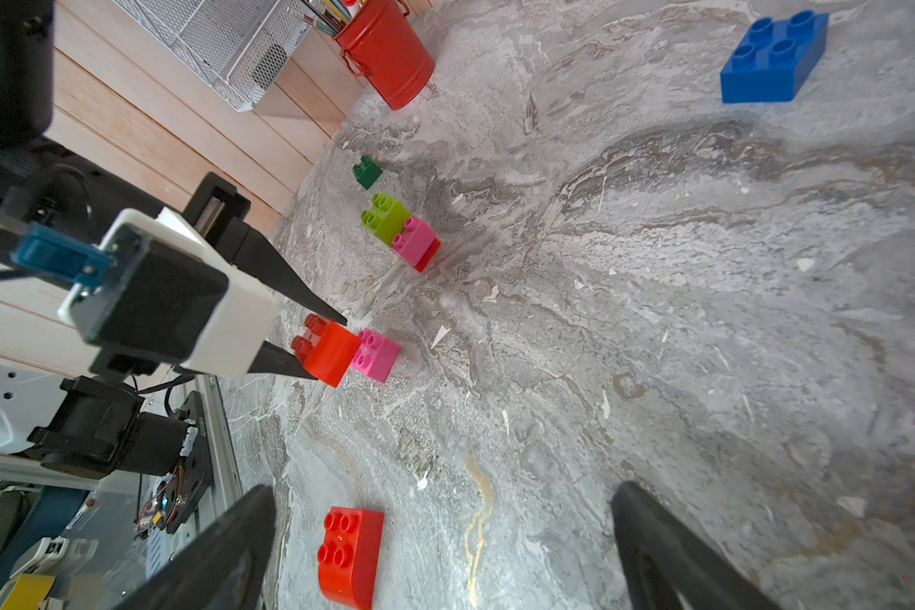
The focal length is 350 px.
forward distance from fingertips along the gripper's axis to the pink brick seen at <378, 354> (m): 0.170
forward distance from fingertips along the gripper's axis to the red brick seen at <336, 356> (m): 0.113
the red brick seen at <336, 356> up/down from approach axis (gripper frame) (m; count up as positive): -0.033
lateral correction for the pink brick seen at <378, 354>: left
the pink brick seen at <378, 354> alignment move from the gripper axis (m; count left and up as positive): 0.056, -0.070
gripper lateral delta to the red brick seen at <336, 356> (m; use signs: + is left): 0.068
